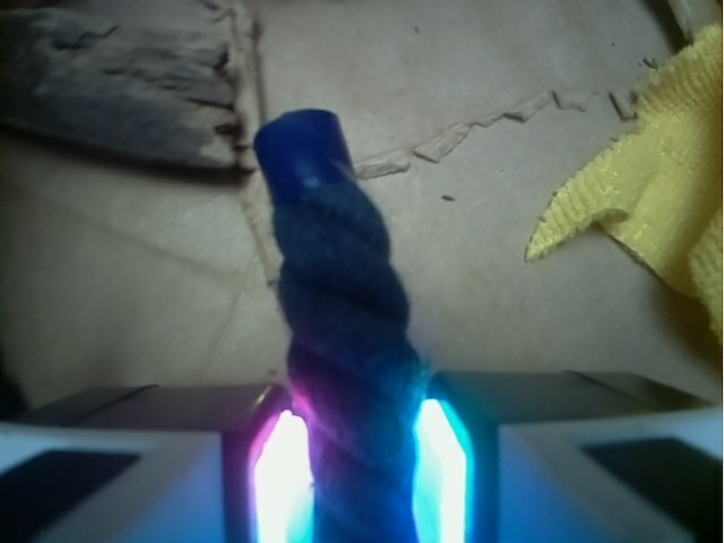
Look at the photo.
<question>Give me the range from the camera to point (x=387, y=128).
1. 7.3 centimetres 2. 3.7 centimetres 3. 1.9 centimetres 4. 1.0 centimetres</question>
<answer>1.</answer>
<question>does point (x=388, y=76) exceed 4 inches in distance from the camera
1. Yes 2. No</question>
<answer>2.</answer>
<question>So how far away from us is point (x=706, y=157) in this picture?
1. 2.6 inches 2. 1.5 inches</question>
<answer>1.</answer>
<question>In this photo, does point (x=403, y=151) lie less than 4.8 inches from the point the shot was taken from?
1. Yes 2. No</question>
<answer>1.</answer>
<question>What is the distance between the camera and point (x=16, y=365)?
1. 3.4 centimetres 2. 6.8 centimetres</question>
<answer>2.</answer>
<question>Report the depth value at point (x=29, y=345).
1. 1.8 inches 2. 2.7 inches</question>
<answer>2.</answer>
